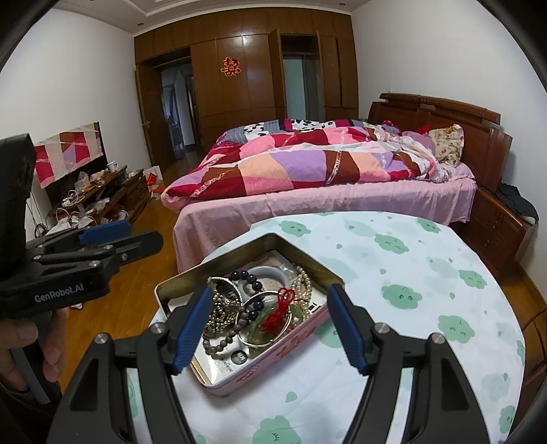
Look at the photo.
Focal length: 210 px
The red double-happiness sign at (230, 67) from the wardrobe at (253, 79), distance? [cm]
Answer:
41.5cm
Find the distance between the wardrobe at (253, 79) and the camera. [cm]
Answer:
254.8cm
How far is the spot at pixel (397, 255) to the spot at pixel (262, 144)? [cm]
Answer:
99.1cm
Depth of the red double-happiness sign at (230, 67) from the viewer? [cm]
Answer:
237.8cm
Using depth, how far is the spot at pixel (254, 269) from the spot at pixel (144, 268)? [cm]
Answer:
126.9cm
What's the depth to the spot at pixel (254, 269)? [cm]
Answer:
30.6cm
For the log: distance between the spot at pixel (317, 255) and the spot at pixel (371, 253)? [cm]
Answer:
9.7cm
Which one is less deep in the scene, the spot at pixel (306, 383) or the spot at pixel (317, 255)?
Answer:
the spot at pixel (306, 383)
